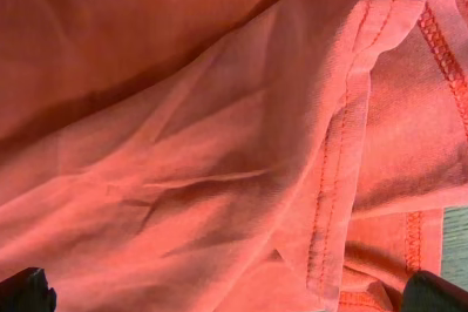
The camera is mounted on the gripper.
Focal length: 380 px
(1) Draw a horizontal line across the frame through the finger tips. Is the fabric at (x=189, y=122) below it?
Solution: no
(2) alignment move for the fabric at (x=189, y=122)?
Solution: left: 2 centimetres and up: 1 centimetre
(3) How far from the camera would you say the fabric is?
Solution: 18 centimetres
